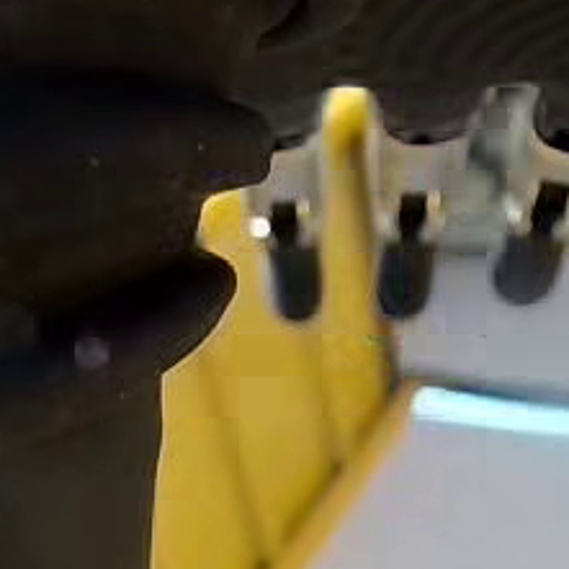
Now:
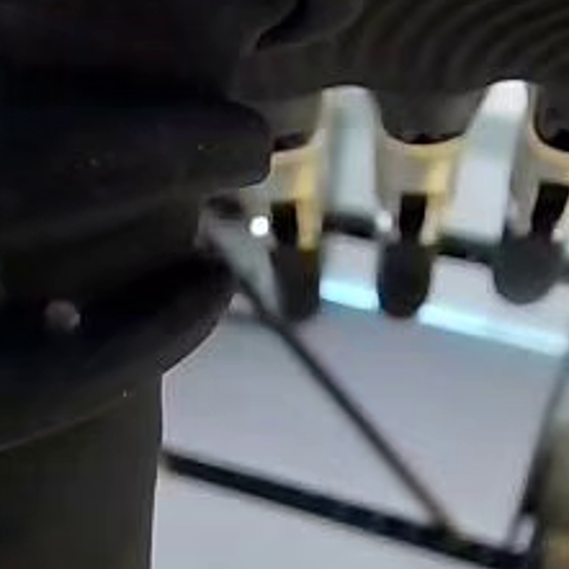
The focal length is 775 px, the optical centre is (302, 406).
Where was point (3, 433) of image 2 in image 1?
on the gripper
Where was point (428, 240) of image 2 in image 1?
on the gripper
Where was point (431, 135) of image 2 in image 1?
on the gripper
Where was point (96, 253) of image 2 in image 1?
on the gripper
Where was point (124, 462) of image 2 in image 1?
on the gripper
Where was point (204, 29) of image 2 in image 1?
on the gripper
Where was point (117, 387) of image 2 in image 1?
on the gripper
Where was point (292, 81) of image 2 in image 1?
on the gripper
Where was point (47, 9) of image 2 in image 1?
on the gripper
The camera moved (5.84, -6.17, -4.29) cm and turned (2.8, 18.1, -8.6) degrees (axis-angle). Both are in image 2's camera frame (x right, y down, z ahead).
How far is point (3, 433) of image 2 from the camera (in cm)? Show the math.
Same point in image 1: it moves with the camera, so can't triangulate
Depth: about 5.8 cm
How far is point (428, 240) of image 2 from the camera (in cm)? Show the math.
Same point in image 1: it moves with the camera, so can't triangulate
Depth: about 16.3 cm
